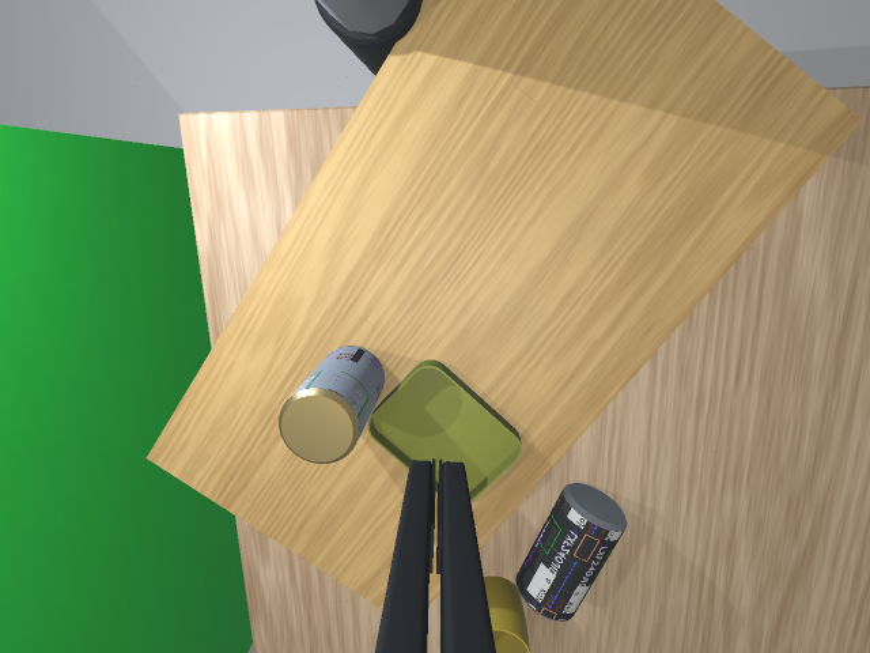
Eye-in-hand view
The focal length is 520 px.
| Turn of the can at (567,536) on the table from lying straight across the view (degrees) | 68 deg |
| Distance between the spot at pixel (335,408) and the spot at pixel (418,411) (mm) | 141 millimetres |
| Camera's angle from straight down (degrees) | 16 deg |
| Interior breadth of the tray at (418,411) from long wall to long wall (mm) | 99 millimetres |
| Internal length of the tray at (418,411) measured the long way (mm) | 133 millimetres |
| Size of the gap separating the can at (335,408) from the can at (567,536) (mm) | 203 millimetres |
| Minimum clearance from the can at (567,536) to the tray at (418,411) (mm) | 53 millimetres |
